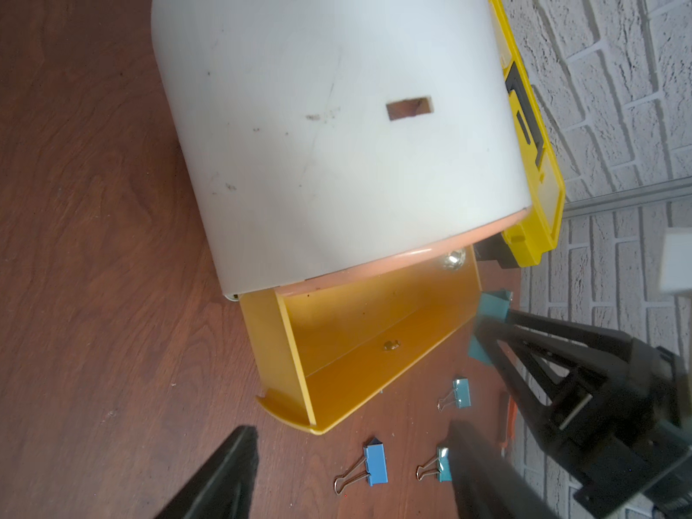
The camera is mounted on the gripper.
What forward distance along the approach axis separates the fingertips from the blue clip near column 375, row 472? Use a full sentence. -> In the pointing direction, the distance still to close between the jaws and the blue clip near column 375, row 472 is 17.5 cm.
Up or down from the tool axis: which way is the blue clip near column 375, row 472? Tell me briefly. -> Shift down.
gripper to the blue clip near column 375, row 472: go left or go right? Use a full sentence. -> To reach the blue clip near column 375, row 472, the hand has to go right.
